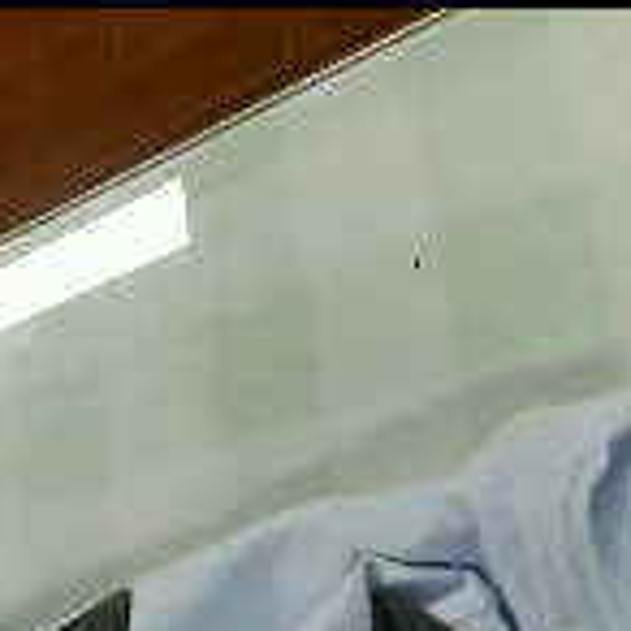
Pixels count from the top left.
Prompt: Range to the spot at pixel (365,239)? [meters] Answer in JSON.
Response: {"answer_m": 0.29}

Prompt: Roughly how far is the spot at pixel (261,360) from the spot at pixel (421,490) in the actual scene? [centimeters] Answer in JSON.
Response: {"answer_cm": 7}

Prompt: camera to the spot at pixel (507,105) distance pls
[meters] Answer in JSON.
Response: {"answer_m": 0.28}

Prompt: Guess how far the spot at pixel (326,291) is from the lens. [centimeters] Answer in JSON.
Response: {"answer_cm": 29}

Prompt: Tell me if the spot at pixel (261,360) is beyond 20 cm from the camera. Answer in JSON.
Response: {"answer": true}

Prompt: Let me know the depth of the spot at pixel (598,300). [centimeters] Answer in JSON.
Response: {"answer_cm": 25}

